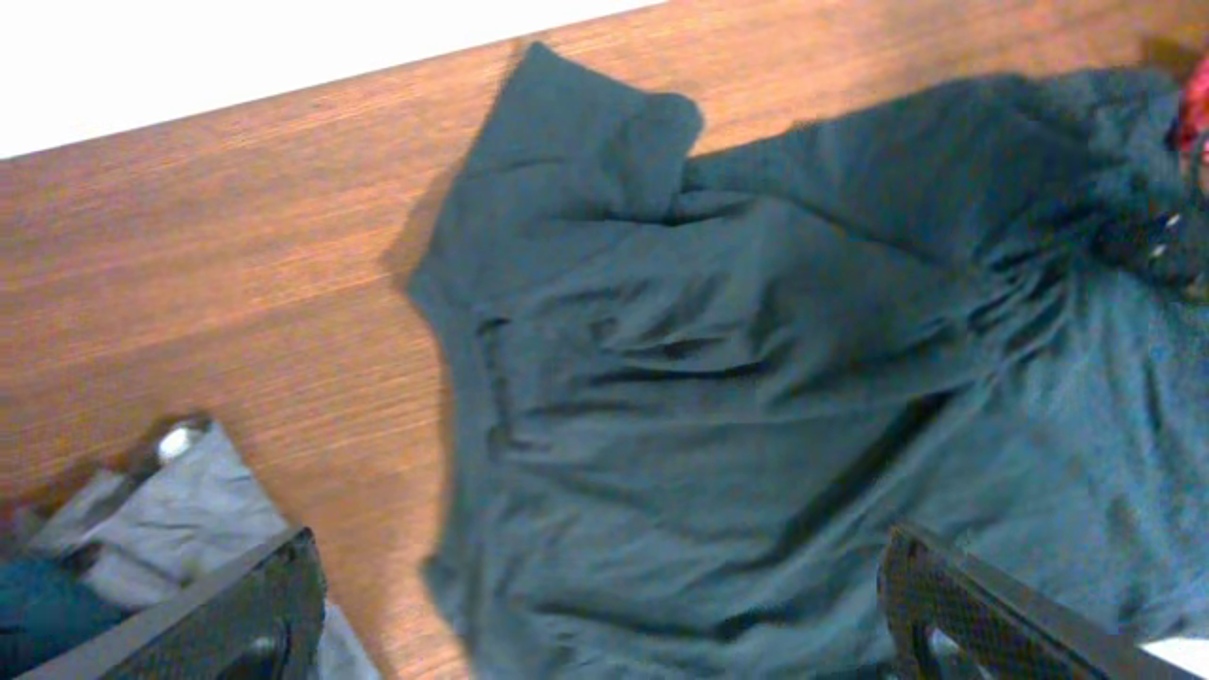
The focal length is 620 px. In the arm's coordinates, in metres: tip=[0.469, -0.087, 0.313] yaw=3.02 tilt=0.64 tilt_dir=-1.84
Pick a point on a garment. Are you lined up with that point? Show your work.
Garment: pixel (800, 342)
Where the gripper would land if it went straight down: (548, 476)
Error right in the image: about 0.179 m
Error up in the image: about 0.096 m
Image right, in the arm's axes = (cos(yaw), sin(yaw)) = (cos(3.02), sin(3.02)) = (-0.993, 0.121)
Image up, in the arm's axes = (-sin(yaw), cos(yaw)) = (-0.121, -0.993)
Move = error right * image right + error up * image up = 0.179 * (-0.993, 0.121) + 0.096 * (-0.121, -0.993) = (-0.189, -0.074) m
Target = tip + move = (0.469, -0.087) + (-0.189, -0.074) = (0.280, -0.161) m
Length of the move = sqrt((-0.189)^2 + (-0.074)^2) = 0.203 m
Lined up (within 0.02 m)? 0.203 >= 0.02, so no
